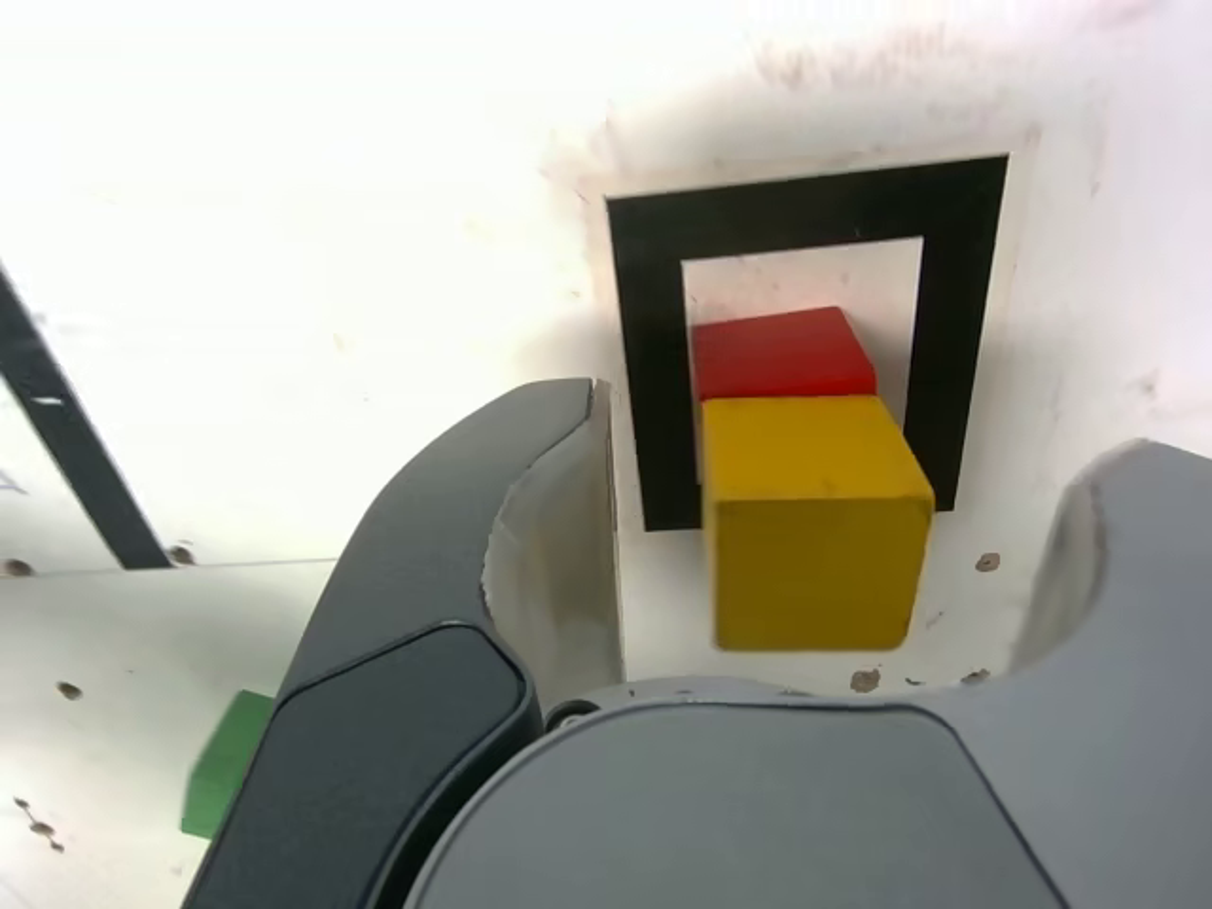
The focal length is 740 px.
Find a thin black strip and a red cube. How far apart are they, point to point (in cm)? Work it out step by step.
Thin black strip: at (69, 428), depth ~ 23.3 cm
Red cube: at (779, 353), depth ~ 18.1 cm
Gap in the image plane ~ 21.3 cm
Depth gap = 23.3 - 18.1 = 5.2 cm
Distance = sqrt(gap in the image plane**2 + depth gap**2) = sqrt(21.3**2 + 5.2**2) = 21.9 cm
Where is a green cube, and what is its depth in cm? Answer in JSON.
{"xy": [226, 764], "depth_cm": 27.2}
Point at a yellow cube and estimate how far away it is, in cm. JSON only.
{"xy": [815, 516], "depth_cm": 13.5}
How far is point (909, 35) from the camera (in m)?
0.16
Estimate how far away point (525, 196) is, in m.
0.19
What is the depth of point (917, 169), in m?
0.18
